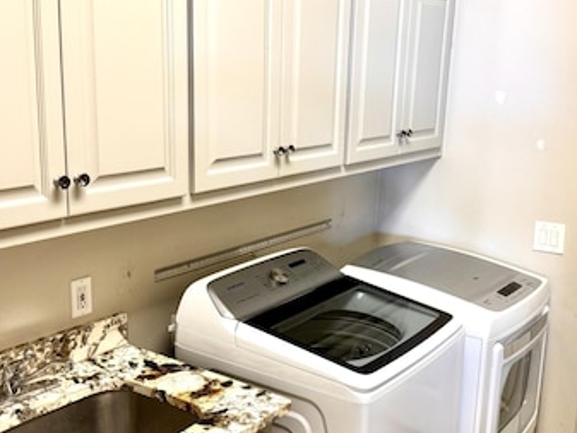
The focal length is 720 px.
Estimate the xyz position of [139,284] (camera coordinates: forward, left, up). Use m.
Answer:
(2.21, 0.45, -0.21)

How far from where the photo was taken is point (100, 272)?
208cm

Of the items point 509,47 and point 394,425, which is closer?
point 394,425

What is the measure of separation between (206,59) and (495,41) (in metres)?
1.49

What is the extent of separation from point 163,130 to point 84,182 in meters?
0.26

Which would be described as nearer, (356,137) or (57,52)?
(57,52)

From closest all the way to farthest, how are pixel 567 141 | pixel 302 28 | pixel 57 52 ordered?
pixel 57 52
pixel 302 28
pixel 567 141

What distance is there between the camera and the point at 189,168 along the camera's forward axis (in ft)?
6.12

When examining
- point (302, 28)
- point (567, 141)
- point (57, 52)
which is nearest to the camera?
point (57, 52)

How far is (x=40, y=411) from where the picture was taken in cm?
177

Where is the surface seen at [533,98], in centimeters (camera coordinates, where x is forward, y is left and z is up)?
(282, -97, 47)

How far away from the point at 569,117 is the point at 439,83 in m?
0.53

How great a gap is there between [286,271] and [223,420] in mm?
742

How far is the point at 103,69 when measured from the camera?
1599 millimetres

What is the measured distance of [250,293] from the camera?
7.27 feet

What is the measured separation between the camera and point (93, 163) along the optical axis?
162cm

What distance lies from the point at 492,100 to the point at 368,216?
2.48ft

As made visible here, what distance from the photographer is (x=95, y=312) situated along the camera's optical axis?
6.86 feet

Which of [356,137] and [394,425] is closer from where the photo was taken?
[394,425]

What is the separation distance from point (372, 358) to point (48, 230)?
0.94 m

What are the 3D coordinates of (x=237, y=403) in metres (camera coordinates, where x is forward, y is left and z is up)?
(1.82, 0.13, -0.47)

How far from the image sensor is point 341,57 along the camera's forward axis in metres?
2.32

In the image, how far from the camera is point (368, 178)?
127 inches
